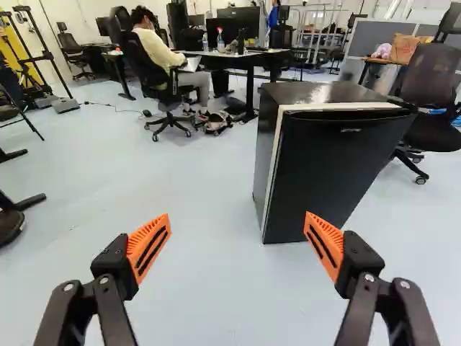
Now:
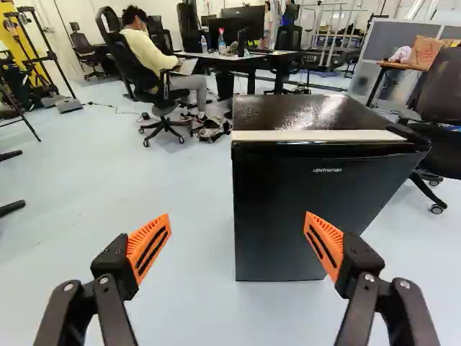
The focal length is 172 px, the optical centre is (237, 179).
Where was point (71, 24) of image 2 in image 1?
[58, 24]
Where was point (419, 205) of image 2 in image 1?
[405, 178]
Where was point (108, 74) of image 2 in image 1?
[96, 75]
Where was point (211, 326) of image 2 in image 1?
[248, 278]
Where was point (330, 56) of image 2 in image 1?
[316, 54]
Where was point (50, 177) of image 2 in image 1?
[64, 172]
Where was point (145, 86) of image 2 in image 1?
[153, 82]
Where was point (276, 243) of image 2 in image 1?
[303, 200]
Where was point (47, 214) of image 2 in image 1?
[72, 204]
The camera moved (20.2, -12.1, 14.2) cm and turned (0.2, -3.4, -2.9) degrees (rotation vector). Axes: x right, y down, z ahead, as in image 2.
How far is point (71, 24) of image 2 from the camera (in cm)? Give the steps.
In image 1: (58, 24)
Lens distortion: too large to triangulate
Estimated depth ≈ 397.3 cm
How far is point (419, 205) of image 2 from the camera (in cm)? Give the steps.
In image 1: (405, 178)
Lens distortion: too large to triangulate
Estimated depth ≈ 128.7 cm
